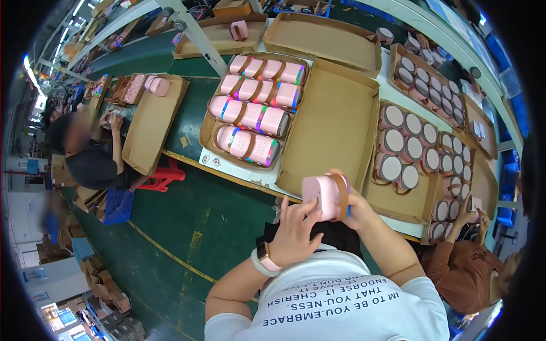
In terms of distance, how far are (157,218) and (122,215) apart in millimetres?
500

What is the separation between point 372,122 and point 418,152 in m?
0.225

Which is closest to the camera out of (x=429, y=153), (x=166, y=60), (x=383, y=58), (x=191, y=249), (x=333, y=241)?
(x=333, y=241)

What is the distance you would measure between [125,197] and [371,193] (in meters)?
2.163

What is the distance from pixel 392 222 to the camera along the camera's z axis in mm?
535

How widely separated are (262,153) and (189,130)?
0.400 metres

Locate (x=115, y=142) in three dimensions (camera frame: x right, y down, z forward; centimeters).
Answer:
(-90.2, -19.9, 73.2)

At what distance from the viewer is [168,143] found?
73.6 cm

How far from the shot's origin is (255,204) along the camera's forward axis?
139.3cm

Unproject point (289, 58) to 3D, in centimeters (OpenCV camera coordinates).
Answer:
(8.7, -45.8, 56.4)

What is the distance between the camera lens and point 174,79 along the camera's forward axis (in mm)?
692

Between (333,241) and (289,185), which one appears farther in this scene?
(289,185)

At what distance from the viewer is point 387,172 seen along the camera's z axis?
0.486m

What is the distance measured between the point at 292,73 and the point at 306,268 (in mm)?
586

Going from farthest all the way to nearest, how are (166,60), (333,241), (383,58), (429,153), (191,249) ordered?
(191,249), (166,60), (383,58), (429,153), (333,241)

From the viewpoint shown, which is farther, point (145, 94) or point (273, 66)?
point (145, 94)

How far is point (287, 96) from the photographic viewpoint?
0.540 meters

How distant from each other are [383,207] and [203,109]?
83.7cm

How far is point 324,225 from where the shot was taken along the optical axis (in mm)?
491

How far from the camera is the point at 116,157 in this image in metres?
0.732

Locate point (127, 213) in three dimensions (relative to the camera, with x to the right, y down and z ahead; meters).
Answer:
(-1.600, 0.421, 1.500)

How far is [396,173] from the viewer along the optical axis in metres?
0.478
